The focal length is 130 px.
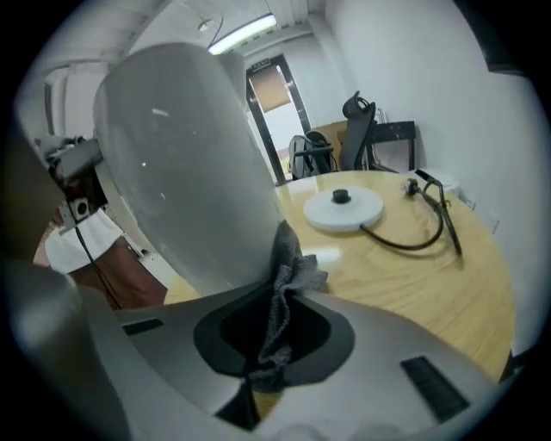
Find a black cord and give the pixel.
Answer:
[421,247]

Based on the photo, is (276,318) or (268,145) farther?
(268,145)

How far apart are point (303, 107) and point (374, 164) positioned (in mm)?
1551

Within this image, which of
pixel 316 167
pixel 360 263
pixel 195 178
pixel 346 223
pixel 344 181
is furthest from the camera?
pixel 316 167

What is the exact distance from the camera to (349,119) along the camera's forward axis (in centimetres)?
82.6

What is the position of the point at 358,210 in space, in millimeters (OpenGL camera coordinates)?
(126, 12, -181)

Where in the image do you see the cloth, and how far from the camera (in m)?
(282, 288), 0.091 m

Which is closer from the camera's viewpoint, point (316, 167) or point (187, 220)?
point (187, 220)

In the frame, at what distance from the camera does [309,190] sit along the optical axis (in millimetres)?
354

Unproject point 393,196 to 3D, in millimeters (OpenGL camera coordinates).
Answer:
(220, 41, -196)

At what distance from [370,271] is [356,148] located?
2.962ft

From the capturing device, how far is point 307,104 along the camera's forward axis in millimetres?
1635

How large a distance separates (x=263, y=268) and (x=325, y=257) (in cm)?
9.0

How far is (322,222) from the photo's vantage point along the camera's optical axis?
0.190m

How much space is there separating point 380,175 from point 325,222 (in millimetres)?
261

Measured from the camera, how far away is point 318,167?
0.760 m

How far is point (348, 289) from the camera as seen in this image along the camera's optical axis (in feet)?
0.355

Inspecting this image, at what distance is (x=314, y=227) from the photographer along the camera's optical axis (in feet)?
0.682

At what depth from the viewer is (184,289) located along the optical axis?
0.179 meters
